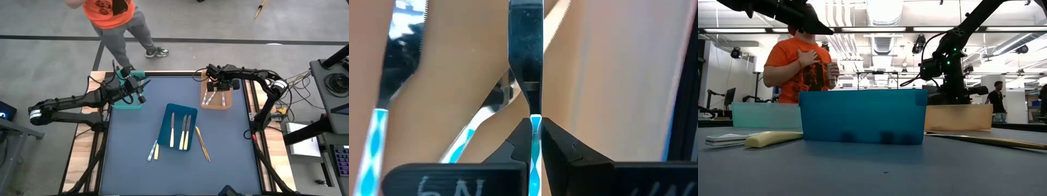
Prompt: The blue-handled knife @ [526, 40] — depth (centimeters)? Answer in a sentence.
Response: The distance between the lens and the blue-handled knife @ [526, 40] is 9.4 cm.

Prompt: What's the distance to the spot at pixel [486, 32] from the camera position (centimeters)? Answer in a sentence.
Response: The picture puts the spot at pixel [486, 32] at a depth of 12.9 cm.

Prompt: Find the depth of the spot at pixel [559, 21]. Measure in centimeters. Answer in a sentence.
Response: In this image, the depth of the spot at pixel [559, 21] is roughly 13.7 cm.

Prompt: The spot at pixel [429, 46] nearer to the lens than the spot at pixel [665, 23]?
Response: yes

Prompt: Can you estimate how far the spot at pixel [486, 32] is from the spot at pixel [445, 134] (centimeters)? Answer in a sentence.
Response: The actual distance between the spot at pixel [445, 134] and the spot at pixel [486, 32] is close to 8.0 cm.

